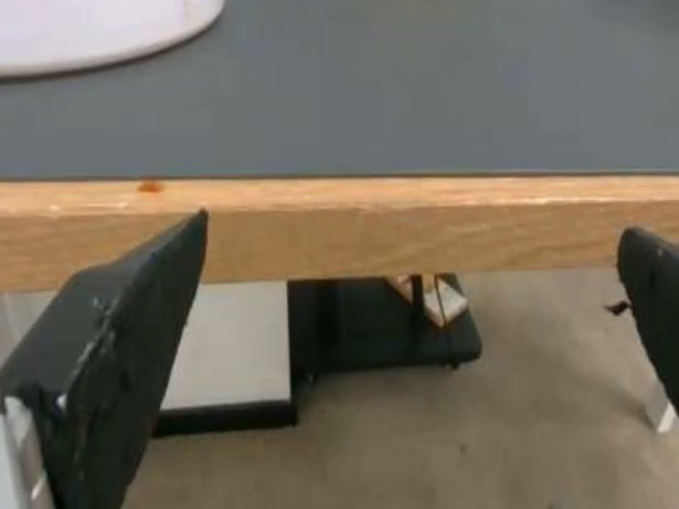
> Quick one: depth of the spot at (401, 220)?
20.0 cm
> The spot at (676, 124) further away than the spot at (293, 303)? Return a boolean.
false
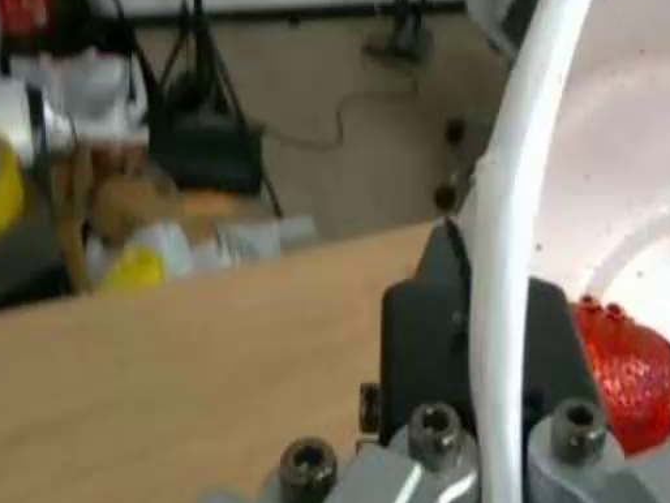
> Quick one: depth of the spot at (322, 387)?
54.0 cm
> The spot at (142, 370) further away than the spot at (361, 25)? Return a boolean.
false
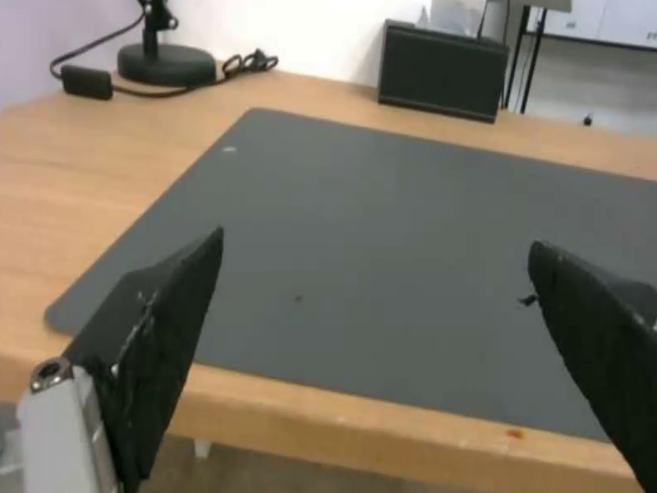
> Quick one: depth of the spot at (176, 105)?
54.3 cm
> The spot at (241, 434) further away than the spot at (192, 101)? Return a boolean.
false
